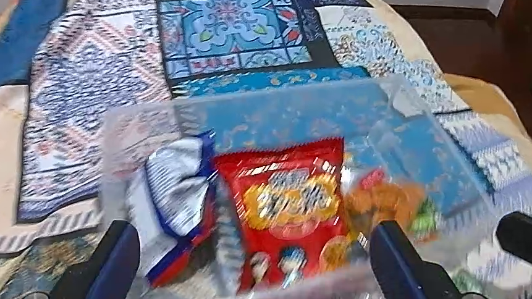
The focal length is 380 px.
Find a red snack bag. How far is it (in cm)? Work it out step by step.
Position in the image: (288, 203)
Edges: (238, 222), (344, 205)
Span in pixels = sqrt((344 - 238)**2 + (222 - 205)**2) = 107 px
Physical span ~ 7.2 cm
Distance from the camera = focal length * physical span / span in pixels = 380 * 7.2 / 107 = 25.6 cm
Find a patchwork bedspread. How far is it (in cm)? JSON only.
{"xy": [236, 24], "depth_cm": 49.5}
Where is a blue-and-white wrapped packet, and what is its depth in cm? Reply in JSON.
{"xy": [172, 186], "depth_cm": 24.3}
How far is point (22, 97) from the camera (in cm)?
37.5
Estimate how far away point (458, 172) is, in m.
0.330
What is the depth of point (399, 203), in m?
0.259
